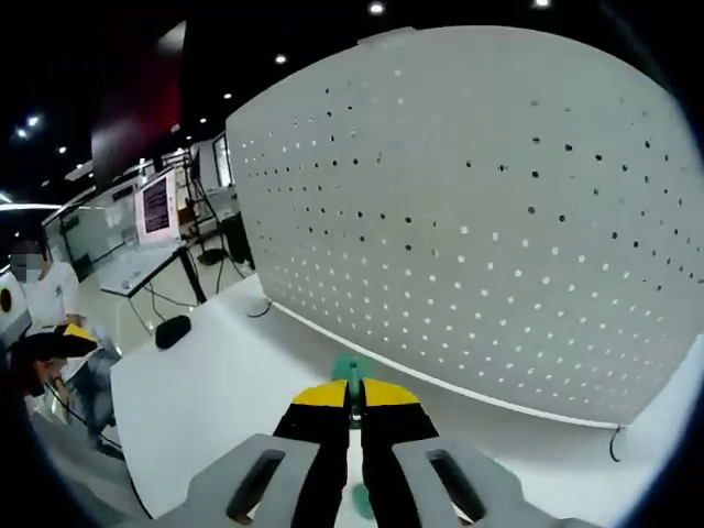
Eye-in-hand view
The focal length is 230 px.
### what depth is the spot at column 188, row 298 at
Depth: 199.8 cm.

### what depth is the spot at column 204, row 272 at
Depth: 248.0 cm.

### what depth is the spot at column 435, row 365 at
Depth: 25.4 cm.

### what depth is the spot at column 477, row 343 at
Depth: 20.4 cm.

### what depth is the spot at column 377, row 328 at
Depth: 28.6 cm.

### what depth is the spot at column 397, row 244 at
Depth: 21.4 cm.

